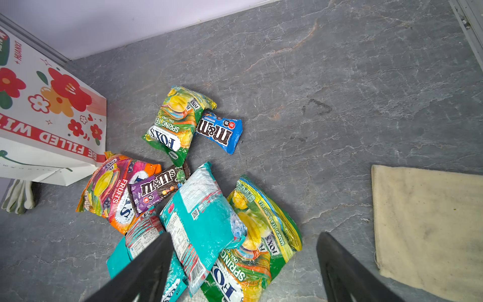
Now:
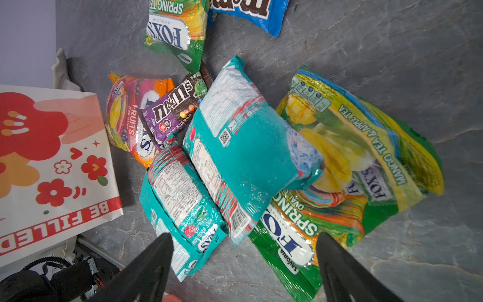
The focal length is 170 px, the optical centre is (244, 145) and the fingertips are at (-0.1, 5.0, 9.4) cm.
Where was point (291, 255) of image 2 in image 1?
[230, 299]
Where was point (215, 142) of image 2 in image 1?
[188, 216]
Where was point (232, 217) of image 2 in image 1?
[192, 271]
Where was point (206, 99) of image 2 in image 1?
[185, 186]
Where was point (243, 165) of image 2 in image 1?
[204, 233]
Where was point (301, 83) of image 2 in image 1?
[241, 184]
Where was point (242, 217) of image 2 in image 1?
[200, 269]
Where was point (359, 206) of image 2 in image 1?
[267, 259]
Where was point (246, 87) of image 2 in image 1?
[211, 183]
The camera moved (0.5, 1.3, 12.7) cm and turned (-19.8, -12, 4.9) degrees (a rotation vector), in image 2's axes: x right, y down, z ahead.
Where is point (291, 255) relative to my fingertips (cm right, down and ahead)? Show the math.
Match in image 1: (230, 299)
Lens distortion: small, but non-square pixels can throw off triangulation
Depth by eye ≈ 15.3 cm
Right of the camera ≈ 4.3 cm
Down from the camera ≈ 9.3 cm
From the fingertips = (right, down, depth) - fingertips = (4.3, 9.3, 15.3) - (-0.1, 5.0, 9.4) = (4.4, 4.3, 5.9) cm
Between the fingers? no
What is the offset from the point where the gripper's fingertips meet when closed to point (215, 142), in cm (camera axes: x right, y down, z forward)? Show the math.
Match in image 1: (188, 216)
Lens distortion: small, but non-square pixels can throw off triangulation
Depth by eye ≈ 16.1 cm
Right of the camera = (x - centre x) · depth / focal length = (215 - 244) · 16.1 / 170 = -2.7 cm
Down from the camera = (y - centre y) · depth / focal length = (142 - 145) · 16.1 / 170 = -0.3 cm
From the fingertips = (right, down, depth) - fingertips = (-2.7, -0.3, 16.1) - (-0.1, 5.0, 9.4) = (-2.6, -5.3, 6.7) cm
Between the fingers? no
